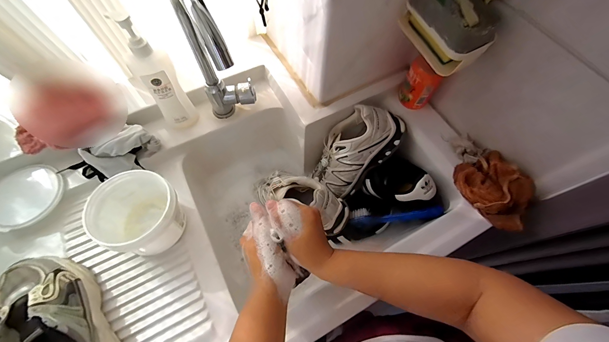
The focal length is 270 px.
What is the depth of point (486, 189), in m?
0.442
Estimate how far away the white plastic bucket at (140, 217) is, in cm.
43.8
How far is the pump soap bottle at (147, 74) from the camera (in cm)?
46.8
